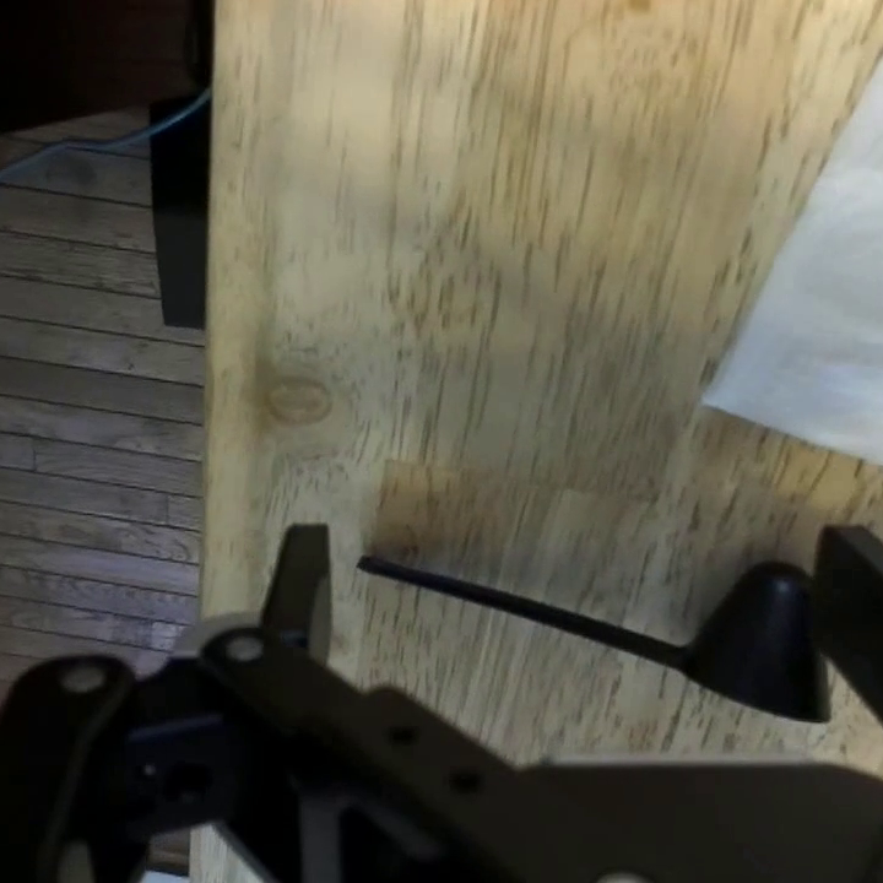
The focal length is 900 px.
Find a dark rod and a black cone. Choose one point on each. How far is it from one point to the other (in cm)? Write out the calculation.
Dark rod: at (594, 629), depth ≈ 21.7 cm
Black cone: at (752, 660), depth ≈ 20.5 cm
Gap across the image ≈ 3.4 cm
Depth gap = 21.7 − 20.5 = 1.2 cm
Distance = √(gap across the image² + depth gap²) = √(3.4² + 1.2²) = 3.6 cm
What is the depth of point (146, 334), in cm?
119.2
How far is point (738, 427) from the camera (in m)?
0.20
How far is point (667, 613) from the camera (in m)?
0.22
